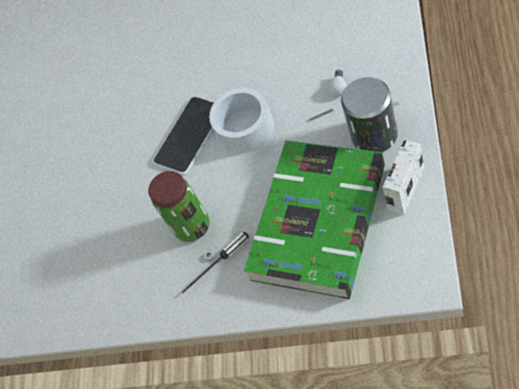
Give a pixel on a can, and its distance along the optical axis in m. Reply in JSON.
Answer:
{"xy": [370, 114], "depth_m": 1.314}

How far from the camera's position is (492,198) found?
2.248 m

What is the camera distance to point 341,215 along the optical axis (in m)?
1.329

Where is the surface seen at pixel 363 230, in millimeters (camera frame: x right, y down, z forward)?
(152, 53, 1320)

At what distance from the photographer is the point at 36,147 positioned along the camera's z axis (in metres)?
1.576

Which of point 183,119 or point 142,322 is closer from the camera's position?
point 142,322

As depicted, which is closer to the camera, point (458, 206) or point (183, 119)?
point (183, 119)

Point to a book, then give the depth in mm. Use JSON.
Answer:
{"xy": [316, 219], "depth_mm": 1336}

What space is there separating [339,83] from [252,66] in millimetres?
174

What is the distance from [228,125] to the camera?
1501 millimetres

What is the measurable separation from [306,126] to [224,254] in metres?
0.257

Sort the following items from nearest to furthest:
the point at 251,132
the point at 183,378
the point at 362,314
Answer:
the point at 183,378 < the point at 362,314 < the point at 251,132

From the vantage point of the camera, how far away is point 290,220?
134.6 centimetres

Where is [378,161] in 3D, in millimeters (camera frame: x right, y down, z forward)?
(178, -49, 1358)

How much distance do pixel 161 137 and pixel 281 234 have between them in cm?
31.2

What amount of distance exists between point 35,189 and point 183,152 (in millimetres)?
266

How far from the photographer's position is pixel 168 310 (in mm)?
1361

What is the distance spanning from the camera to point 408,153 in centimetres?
131.1

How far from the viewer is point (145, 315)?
4.482ft
